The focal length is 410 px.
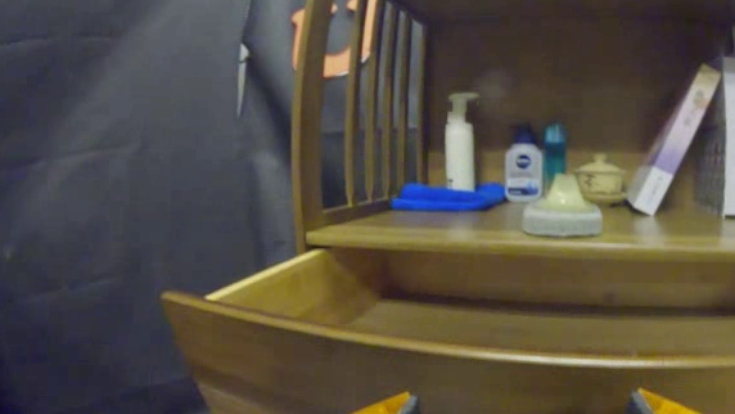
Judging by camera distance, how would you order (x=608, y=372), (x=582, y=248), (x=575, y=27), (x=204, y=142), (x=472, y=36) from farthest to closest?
(x=204, y=142) → (x=472, y=36) → (x=575, y=27) → (x=582, y=248) → (x=608, y=372)

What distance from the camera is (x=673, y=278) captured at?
0.358m

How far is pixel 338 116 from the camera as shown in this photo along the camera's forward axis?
1151mm

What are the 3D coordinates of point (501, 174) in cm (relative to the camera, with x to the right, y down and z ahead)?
(22.4, -6.5, 67.2)

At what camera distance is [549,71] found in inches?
23.84

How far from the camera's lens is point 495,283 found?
0.471m

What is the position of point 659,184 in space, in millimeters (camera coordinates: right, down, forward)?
(349, -38, 411)

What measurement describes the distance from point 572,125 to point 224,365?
2.025 feet

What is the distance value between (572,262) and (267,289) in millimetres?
325

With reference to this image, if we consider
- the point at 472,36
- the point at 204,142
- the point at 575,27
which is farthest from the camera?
the point at 204,142

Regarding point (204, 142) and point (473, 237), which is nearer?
point (473, 237)

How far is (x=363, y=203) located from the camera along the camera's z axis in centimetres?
54.3

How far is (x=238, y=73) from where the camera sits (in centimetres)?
122.5

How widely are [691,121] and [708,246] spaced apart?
0.235 meters

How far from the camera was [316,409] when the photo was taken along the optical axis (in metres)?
0.202

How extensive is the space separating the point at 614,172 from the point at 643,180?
7.0cm

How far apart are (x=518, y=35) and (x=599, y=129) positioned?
0.778ft

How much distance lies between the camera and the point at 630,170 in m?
0.558

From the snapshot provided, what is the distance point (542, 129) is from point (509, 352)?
57.3 cm

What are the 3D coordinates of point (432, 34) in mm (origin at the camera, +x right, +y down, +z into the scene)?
(90, -362, 695)

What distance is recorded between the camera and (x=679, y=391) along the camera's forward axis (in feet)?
0.355

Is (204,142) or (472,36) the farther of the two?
(204,142)
